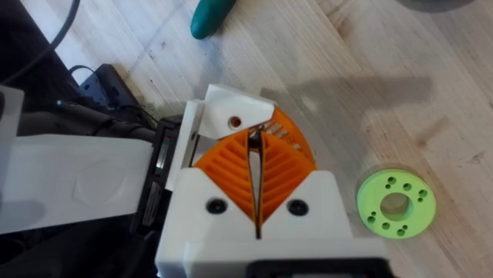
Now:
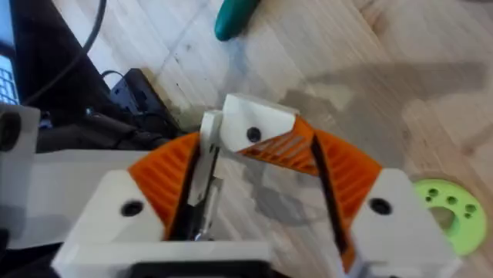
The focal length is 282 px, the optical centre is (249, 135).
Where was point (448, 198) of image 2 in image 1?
[404, 185]
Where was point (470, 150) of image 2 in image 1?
[422, 142]
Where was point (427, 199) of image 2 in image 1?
[387, 186]
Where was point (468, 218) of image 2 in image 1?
[421, 201]
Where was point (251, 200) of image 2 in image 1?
hidden
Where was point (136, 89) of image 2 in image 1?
[108, 84]
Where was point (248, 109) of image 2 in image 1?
[229, 98]
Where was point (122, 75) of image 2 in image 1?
[92, 70]
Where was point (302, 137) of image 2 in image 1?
[280, 126]
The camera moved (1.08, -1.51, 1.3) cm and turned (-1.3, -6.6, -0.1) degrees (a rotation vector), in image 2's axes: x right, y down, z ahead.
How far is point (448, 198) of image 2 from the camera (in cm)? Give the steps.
Match in image 1: (404, 185)
Lens distortion: small
Corrected for the turn = (404, 185) rotated by (1.3, 6.6, 0.1) degrees = (449, 182)
Parallax in y = 182 - 198 = -16 px
Pixels from centre = 182 - 135 = 47 px
Depth = (focal length * move down - pixels from centre * move ahead) / parallax = (282 * (-1.51) - 47 * 1.3) / (-16) = (-425.82 - 61.1) / (-16) = -486.92 / (-16) = 30.4 cm
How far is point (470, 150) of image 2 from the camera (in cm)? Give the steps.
Match in image 1: (422, 142)
Lens distortion: small
Corrected for the turn = (422, 142) rotated by (1.3, 6.6, 0.1) degrees = (470, 136)
Parallax in y = 136 - 150 = -14 px
Pixels from centre = 136 - 135 = 1 px
Depth = (focal length * move down - pixels from centre * move ahead) / parallax = (282 * (-1.51) - 1 * 1.3) / (-14) = (-425.82 - 1.3) / (-14) = -427.12 / (-14) = 30.5 cm
